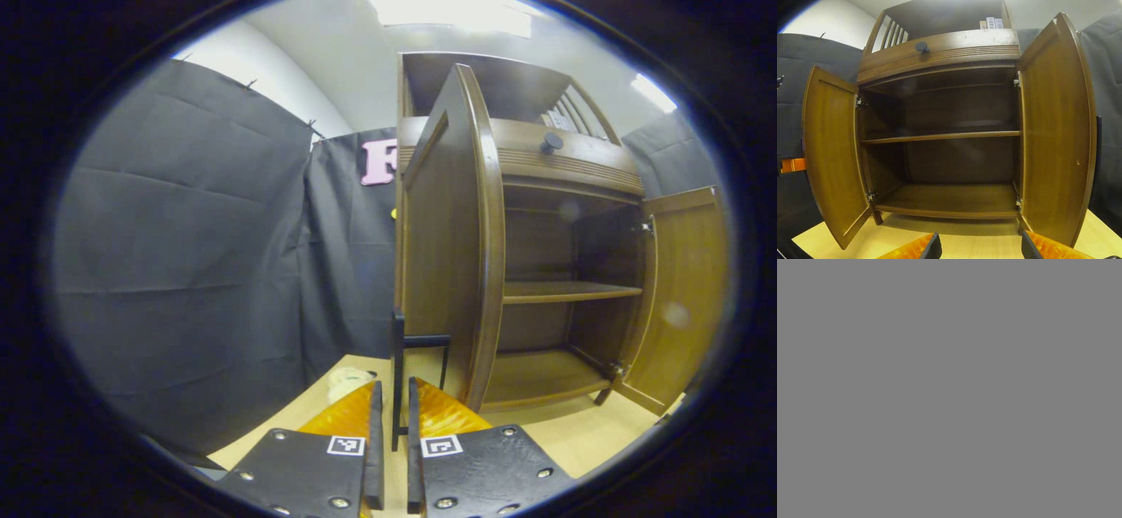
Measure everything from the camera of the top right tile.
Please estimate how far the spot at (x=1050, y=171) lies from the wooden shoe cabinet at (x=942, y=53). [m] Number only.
0.473
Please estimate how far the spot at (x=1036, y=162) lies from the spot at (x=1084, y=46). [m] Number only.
1.079
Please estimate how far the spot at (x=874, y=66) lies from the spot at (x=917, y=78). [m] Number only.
0.198
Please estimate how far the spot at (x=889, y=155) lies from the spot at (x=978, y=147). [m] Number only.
0.371
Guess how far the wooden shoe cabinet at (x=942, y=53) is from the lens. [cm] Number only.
48.6
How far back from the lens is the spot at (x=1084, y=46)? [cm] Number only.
74.3
